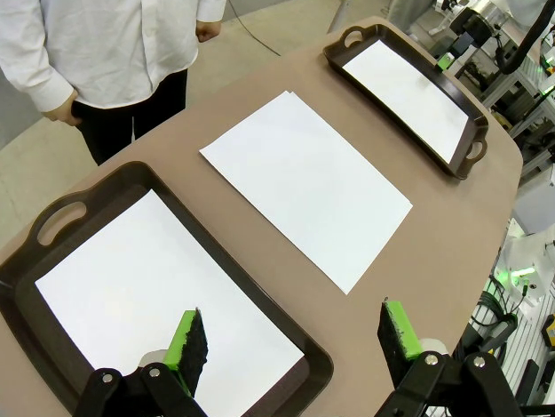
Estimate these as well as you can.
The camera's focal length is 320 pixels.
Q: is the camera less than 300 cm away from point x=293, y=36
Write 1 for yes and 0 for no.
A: 1
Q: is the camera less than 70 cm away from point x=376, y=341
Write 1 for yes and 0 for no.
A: 1
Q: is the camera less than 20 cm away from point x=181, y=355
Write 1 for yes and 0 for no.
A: 1
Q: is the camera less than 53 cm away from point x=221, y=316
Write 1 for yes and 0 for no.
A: 1
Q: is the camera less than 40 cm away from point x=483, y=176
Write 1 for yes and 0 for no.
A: 0
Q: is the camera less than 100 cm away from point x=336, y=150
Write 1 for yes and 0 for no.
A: 1
